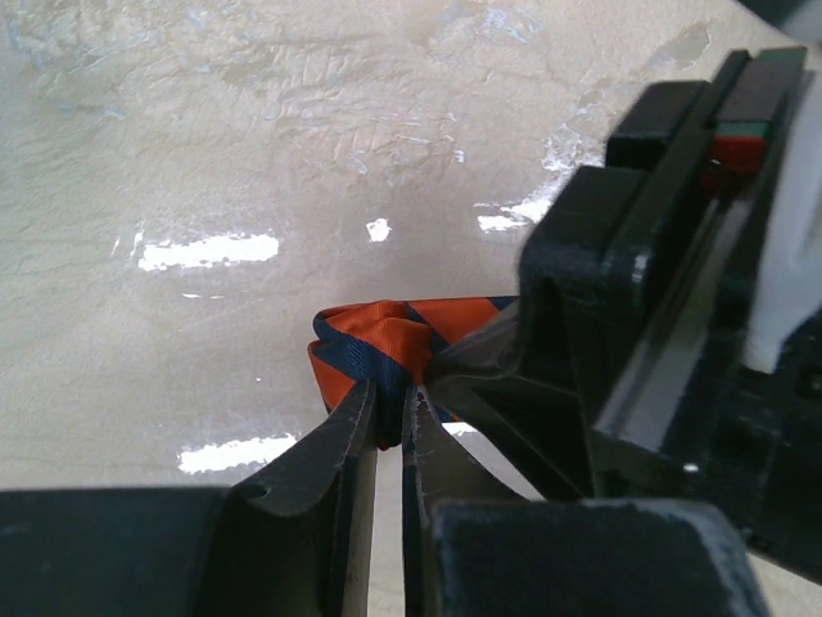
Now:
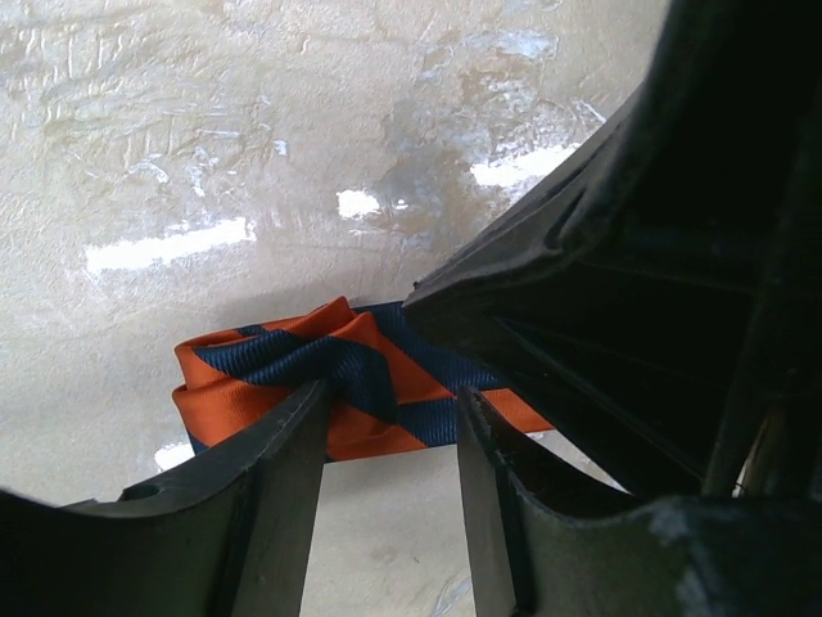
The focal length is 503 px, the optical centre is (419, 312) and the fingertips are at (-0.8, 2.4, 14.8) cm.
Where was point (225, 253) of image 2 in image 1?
[404, 237]
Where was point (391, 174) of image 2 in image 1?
[545, 187]
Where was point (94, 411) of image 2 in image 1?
[278, 357]
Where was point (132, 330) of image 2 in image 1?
[319, 293]
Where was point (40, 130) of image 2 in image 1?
[273, 122]
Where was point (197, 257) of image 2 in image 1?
[380, 238]
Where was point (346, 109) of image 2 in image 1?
[515, 131]
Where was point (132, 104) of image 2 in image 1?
[348, 109]
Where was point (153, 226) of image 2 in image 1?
[349, 208]
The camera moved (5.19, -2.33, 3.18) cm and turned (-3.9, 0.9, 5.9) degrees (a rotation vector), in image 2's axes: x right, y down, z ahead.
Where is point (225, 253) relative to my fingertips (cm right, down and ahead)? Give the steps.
Same point in image 1: (404, 237)
Lens distortion: small
Corrected for the turn = (404, 237) rotated by (3.9, -0.9, -5.9) degrees = (386, 204)
Disparity in x = 386 - 225 = 161 px
Pixels from centre = 386 - 419 = -33 px
Depth = (focal length * move right - pixels from centre * move ahead) / disparity = (503 * 5.19 - (-33) * 3.18) / 161 = (2610.57 - (-104.94)) / 161 = 2715.51 / 161 = 16.9 cm
Right of the camera = (x - centre x) * depth / focal length = (225 - 419) * 16.9 / 503 = -6.5 cm
Down from the camera = (y - centre y) * depth / focal length = (253 - 312) * 16.9 / 503 = -2.0 cm
Offset = (right, down, depth) - fingertips = (-6.5, -2.0, 16.9) - (-0.8, 2.4, 14.8) = (-5.7, -4.4, 2.1) cm
If I closed now, would that point be between the fingertips? no
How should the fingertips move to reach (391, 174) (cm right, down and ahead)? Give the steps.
Same point in image 1: (545, 187)
Lens distortion: small
Corrected for the turn = (545, 187) rotated by (3.9, -0.9, -5.9) degrees = (524, 138)
Disparity in x = 524 - 391 = 133 px
Pixels from centre = 524 - 419 = 105 px
Depth = (focal length * move right - pixels from centre * move ahead) / disparity = (503 * 5.19 - 105 * 3.18) / 133 = (2610.57 - 333.9) / 133 = 2276.67 / 133 = 17.1 cm
Right of the camera = (x - centre x) * depth / focal length = (391 - 419) * 17.1 / 503 = -1.0 cm
Down from the camera = (y - centre y) * depth / focal length = (174 - 312) * 17.1 / 503 = -4.7 cm
Offset = (right, down, depth) - fingertips = (-1.0, -4.7, 17.1) - (-0.8, 2.4, 14.8) = (-0.2, -7.1, 2.3) cm
If I closed now, would that point be between the fingertips? no
